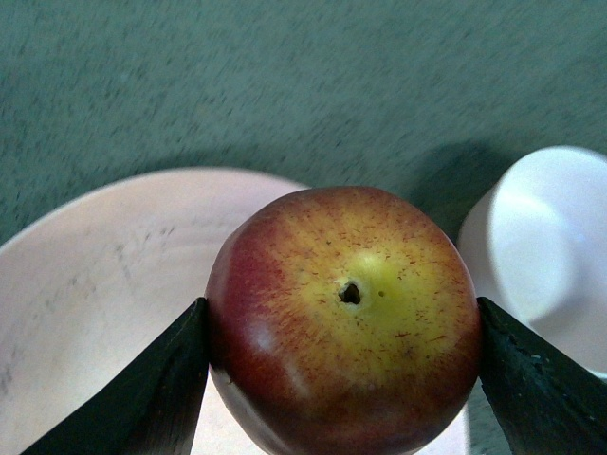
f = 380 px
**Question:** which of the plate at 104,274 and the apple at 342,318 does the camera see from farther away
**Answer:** The plate

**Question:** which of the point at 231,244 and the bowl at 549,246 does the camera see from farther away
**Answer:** The bowl at 549,246

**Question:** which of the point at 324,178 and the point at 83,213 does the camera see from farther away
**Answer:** The point at 324,178

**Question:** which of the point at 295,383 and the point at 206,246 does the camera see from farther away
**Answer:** The point at 206,246

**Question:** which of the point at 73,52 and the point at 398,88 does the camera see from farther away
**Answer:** The point at 398,88

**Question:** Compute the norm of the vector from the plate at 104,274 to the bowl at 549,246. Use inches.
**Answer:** 10.0 in

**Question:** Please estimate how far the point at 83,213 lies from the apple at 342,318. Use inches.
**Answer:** 5.4 in

